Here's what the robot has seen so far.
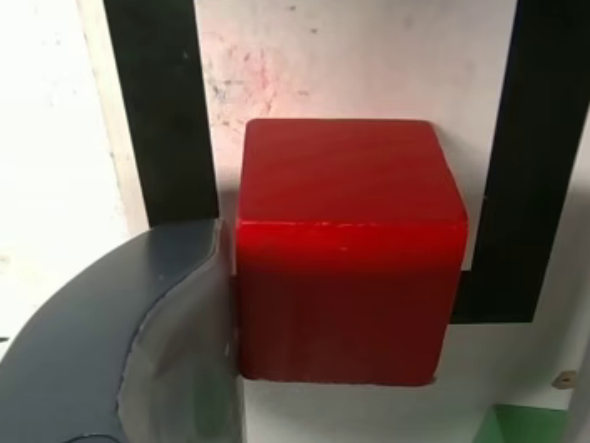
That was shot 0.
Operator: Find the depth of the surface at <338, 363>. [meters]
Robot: 0.122
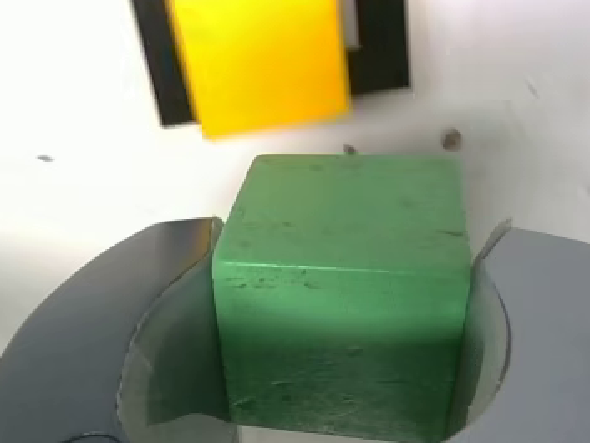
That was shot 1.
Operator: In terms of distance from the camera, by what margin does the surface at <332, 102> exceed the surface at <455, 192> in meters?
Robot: 0.057
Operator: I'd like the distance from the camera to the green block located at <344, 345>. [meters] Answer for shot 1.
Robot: 0.108
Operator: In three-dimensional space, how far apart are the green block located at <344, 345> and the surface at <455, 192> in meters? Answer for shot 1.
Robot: 0.034
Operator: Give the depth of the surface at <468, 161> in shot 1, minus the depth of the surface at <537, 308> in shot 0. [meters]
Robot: 0.093
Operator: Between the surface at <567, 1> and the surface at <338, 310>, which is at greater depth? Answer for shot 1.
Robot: surface at <567, 1>
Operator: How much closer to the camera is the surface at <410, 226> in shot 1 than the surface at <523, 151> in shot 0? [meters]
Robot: 0.039
